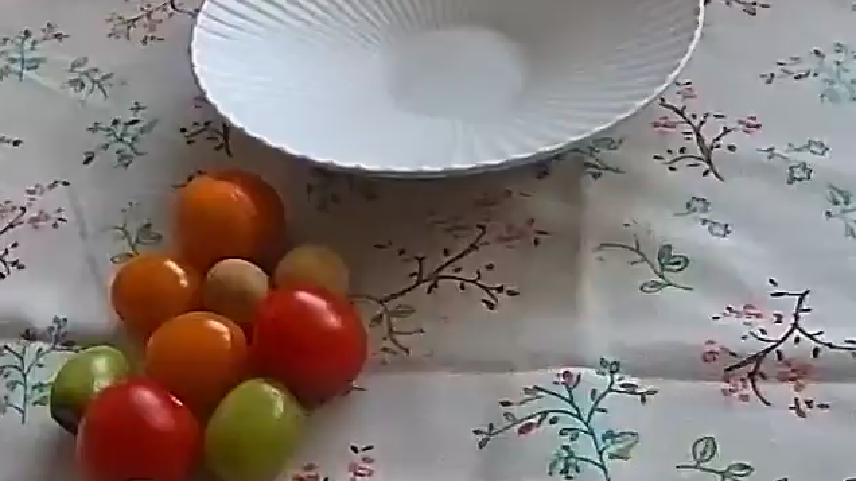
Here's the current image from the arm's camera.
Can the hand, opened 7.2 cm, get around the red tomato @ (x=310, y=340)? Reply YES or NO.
YES
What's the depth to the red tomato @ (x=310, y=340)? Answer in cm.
Roughly 31.3 cm
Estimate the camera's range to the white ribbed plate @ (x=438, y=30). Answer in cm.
Roughly 45.4 cm
